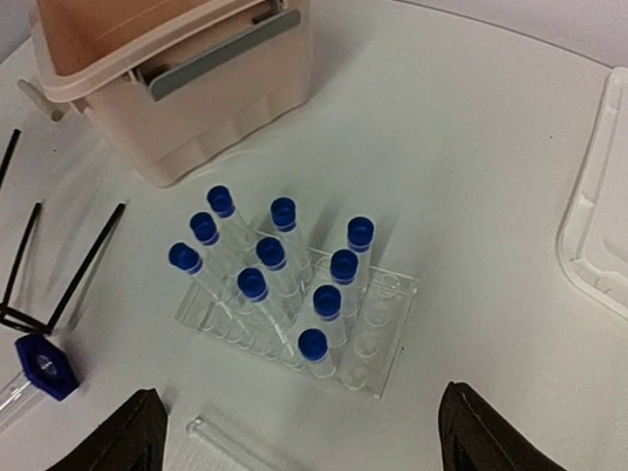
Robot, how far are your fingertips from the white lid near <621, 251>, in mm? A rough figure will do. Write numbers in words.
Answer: Two hundred ninety-four millimetres.
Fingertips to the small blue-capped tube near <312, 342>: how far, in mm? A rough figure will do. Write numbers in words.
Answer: Seventy-three millimetres.
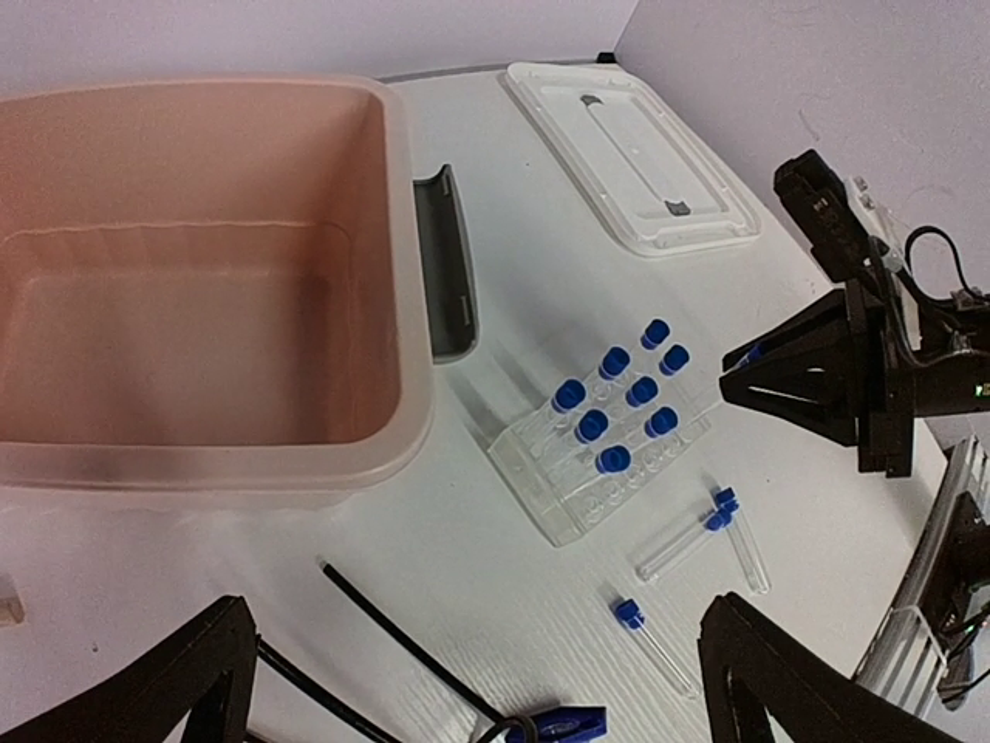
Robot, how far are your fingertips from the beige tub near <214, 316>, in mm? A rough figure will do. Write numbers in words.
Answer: Two hundred ninety-two millimetres.
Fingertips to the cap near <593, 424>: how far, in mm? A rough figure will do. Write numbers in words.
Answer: One hundred seventy millimetres.
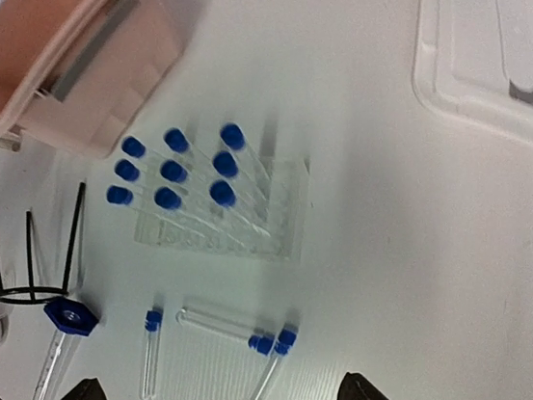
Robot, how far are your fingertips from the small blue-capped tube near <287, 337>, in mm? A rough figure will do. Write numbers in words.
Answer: One hundred fifty-three millimetres.
